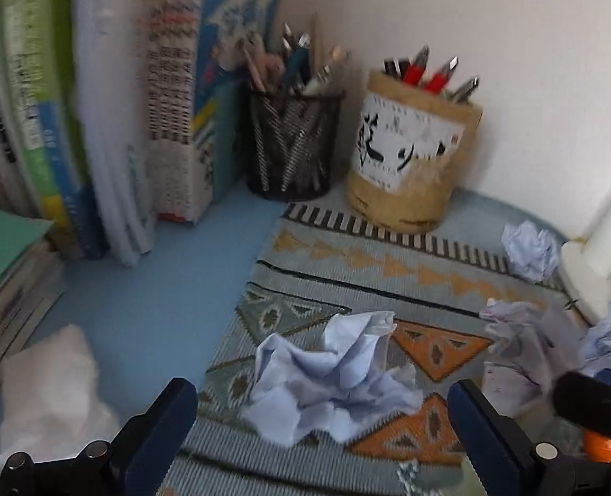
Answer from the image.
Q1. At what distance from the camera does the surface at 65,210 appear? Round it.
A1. 7 inches

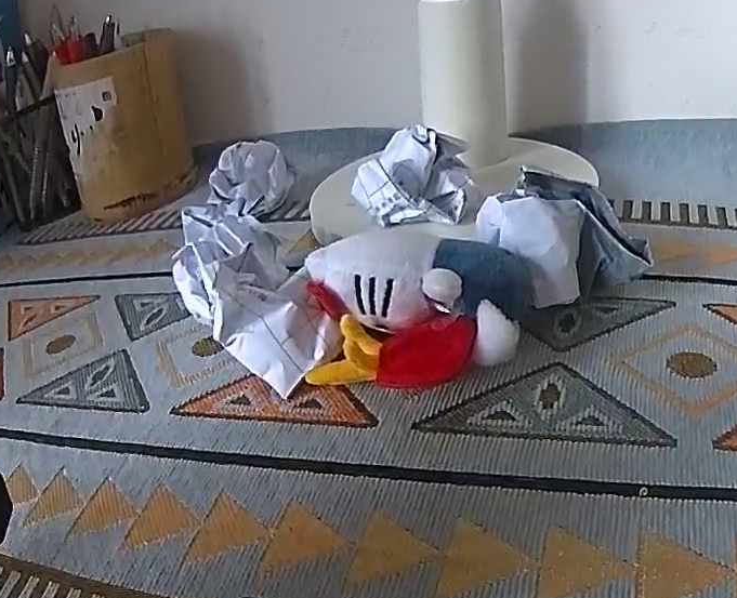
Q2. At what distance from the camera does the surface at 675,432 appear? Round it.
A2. 8 inches

